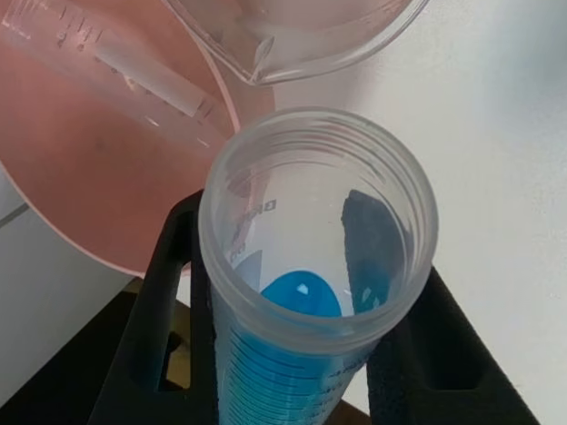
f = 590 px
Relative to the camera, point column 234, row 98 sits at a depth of 20 centimetres.
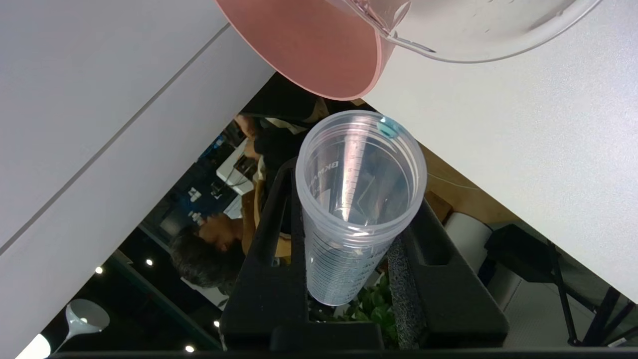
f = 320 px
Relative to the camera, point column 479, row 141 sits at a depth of 30 centimetres.
